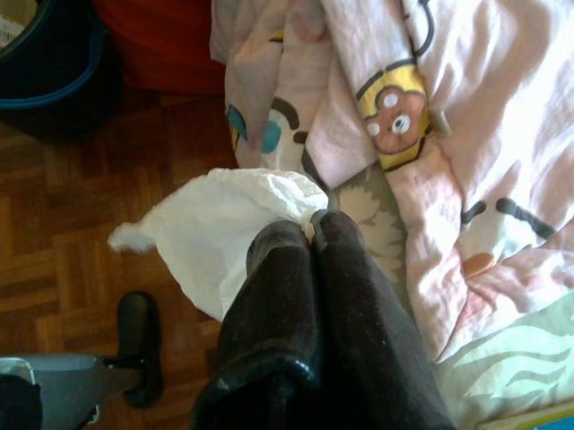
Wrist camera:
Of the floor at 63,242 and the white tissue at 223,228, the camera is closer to the white tissue.
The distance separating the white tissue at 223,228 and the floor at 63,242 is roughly 703 millimetres.
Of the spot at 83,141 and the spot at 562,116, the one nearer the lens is the spot at 562,116.
